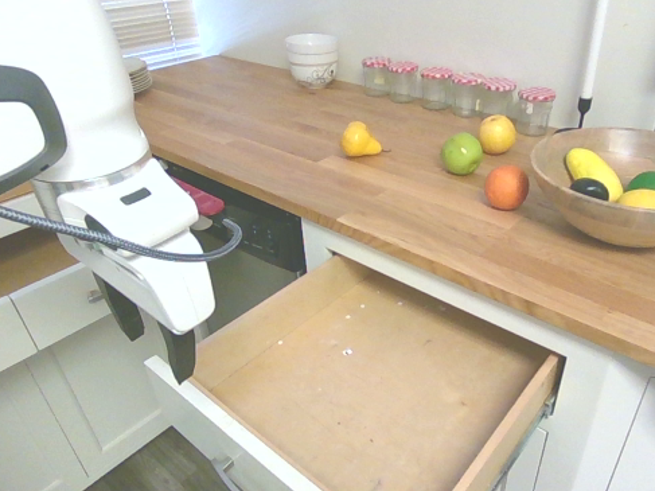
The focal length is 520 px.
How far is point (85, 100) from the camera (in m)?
0.351
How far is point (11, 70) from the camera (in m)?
0.313
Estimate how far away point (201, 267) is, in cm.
41.0
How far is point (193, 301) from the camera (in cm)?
41.1
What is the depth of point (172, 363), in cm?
48.6
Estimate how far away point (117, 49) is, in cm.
37.0
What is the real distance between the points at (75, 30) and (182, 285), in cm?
18.6
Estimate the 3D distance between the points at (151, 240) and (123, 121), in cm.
8.9
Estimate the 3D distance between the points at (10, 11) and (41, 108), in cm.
5.7
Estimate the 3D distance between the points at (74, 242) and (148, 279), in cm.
15.2
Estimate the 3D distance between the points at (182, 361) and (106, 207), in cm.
17.5
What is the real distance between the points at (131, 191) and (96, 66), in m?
0.090
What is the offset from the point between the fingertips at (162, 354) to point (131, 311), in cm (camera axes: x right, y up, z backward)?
-3.2, 4.4, -0.1
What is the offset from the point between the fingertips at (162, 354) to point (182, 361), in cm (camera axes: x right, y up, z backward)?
3.7, 0.3, 4.5
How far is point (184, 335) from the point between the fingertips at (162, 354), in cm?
8.2
